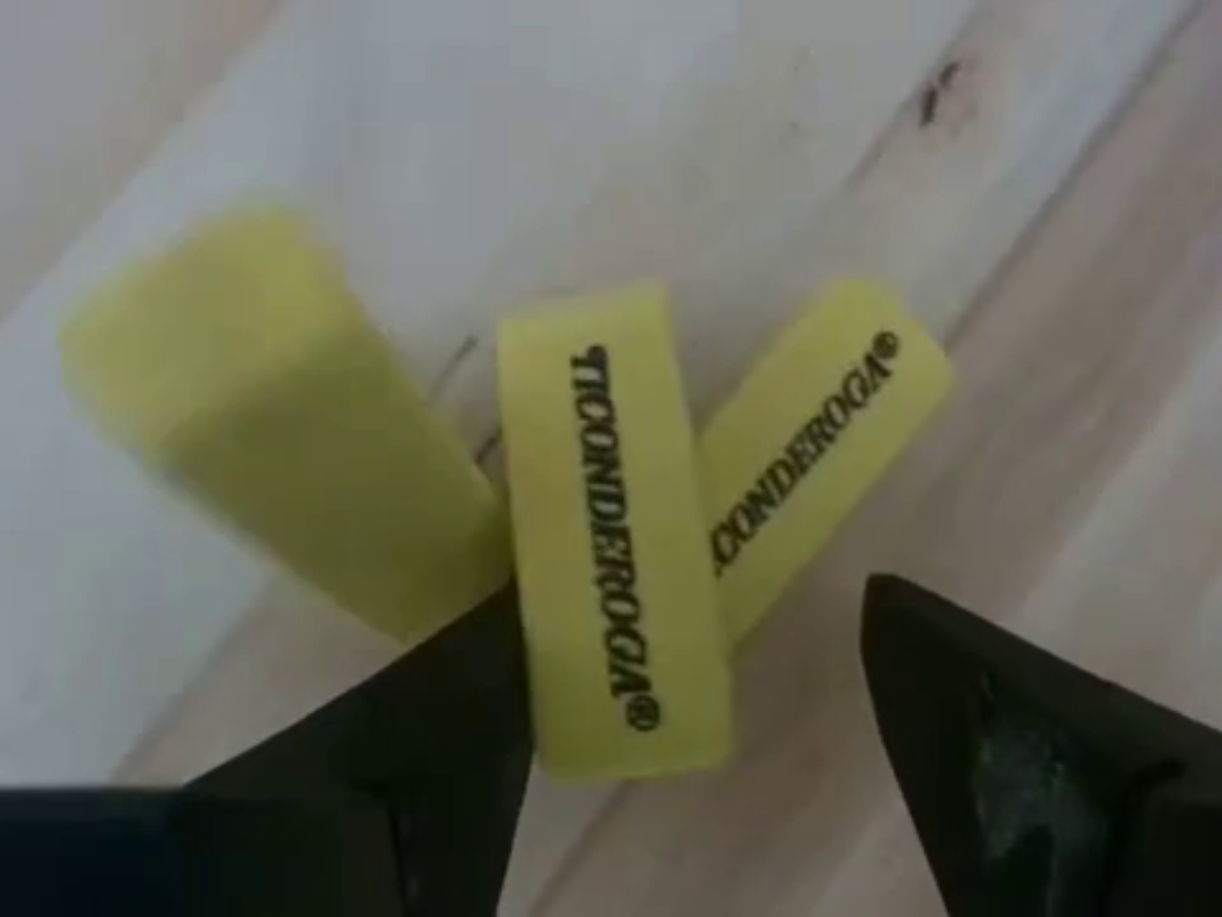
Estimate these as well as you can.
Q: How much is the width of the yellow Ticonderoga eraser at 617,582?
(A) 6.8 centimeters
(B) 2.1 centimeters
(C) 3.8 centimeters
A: (B) 2.1 centimeters
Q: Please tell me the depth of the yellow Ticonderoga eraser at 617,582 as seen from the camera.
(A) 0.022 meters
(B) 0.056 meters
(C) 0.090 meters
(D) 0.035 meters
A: (C) 0.090 meters
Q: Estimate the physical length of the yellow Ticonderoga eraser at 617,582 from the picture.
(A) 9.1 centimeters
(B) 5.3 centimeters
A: (B) 5.3 centimeters
